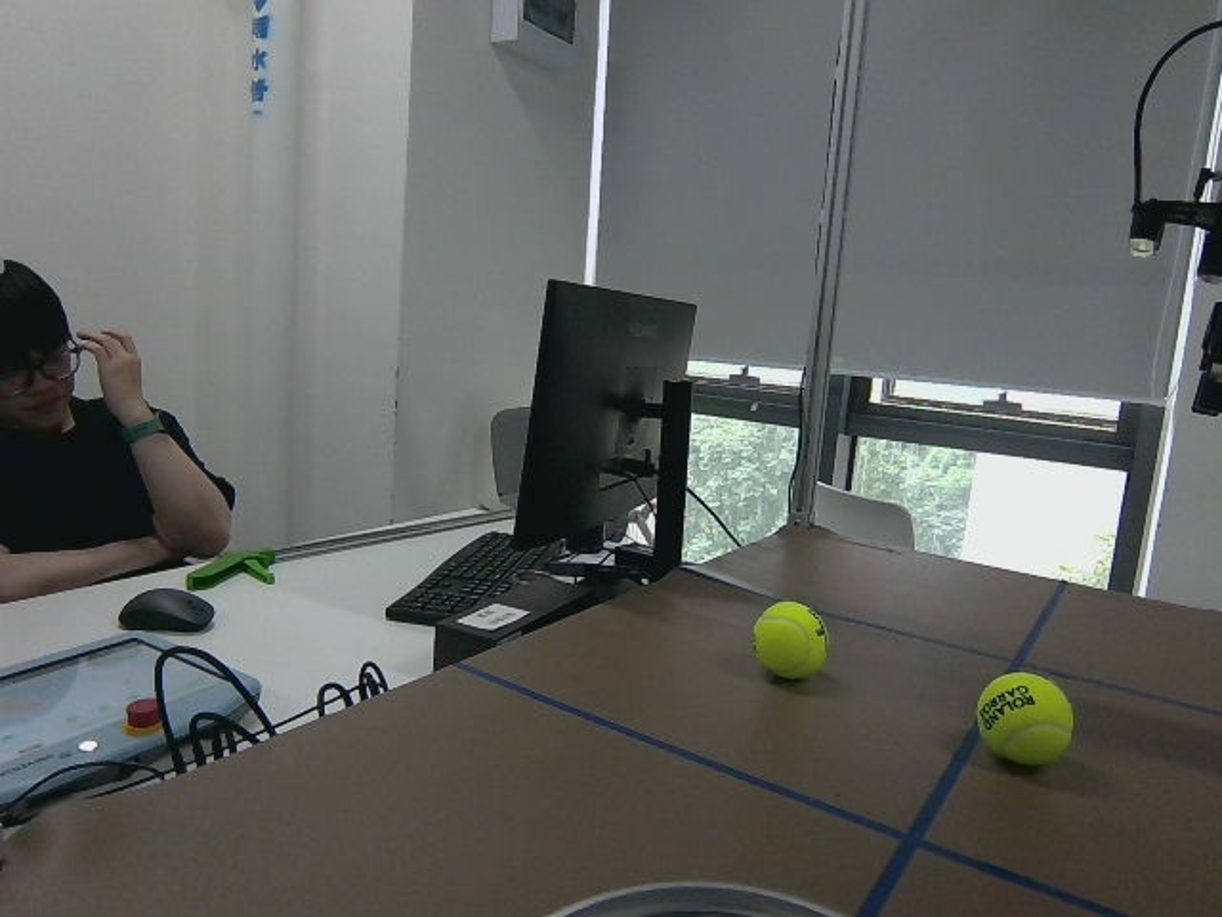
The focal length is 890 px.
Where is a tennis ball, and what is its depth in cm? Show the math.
Location: (1024, 715)
Edge pixels: (1025, 673), (1025, 763)
Apparent size = 763 − 673 = 90 px
Physical size ≈ 6.6 cm
Depth = focal length × physical size / apparent size = 890 × 6.6 / 90 = 65.3 cm
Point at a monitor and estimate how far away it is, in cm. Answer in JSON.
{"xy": [608, 428], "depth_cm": 119.8}
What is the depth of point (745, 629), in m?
0.929
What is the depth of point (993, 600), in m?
1.104
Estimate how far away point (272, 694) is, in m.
0.925
